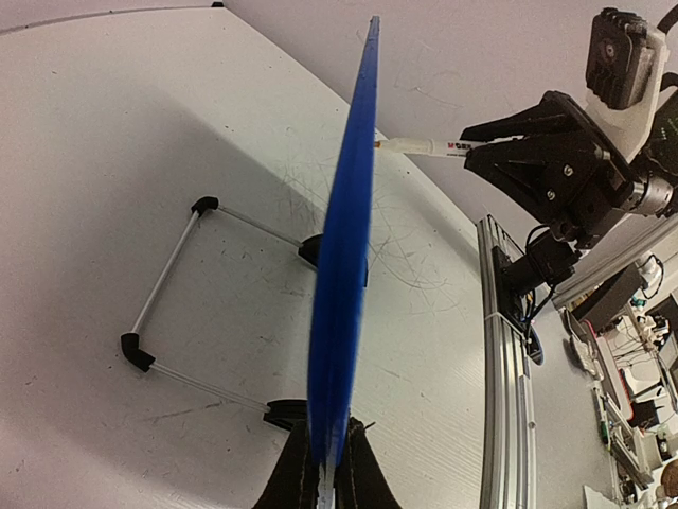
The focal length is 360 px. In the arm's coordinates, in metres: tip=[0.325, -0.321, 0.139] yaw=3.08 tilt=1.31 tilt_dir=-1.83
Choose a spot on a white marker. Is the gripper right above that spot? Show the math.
White marker: at (404, 145)
Where the gripper would land: (194, 474)
Error right in the picture ≈ 0.026 m
Error up in the picture ≈ 0.144 m
Picture right, in the arm's axes = (cos(yaw), sin(yaw)) = (cos(3.08), sin(3.08)) = (-0.998, 0.062)
Picture up, in the arm's axes = (-sin(yaw), cos(yaw)) = (-0.062, -0.998)
Move = error right × picture right + error up × picture up = 0.026 × (-0.998, 0.062) + 0.144 × (-0.062, -0.998) = (-0.035, -0.142) m
Target = tip + move = (0.325, -0.321) + (-0.035, -0.142) = (0.290, -0.463) m
Length of the move = √((-0.035)² + (-0.142)²) = 0.146 m
Lined up (within 0.02 m)? 0.146 ≥ 0.02, so no
